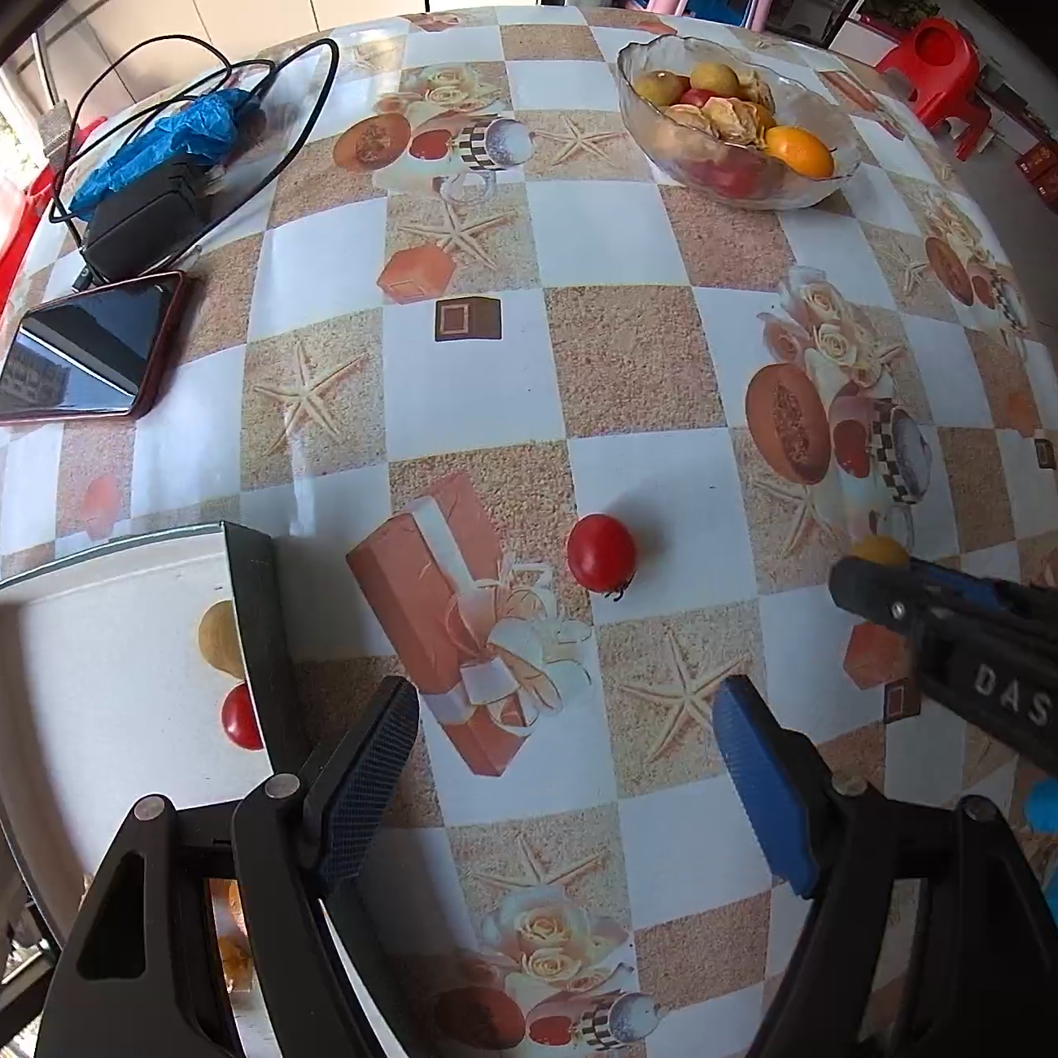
width of the tomato in scene (cm) ... 2
the red fruit depth (cm) ... 13
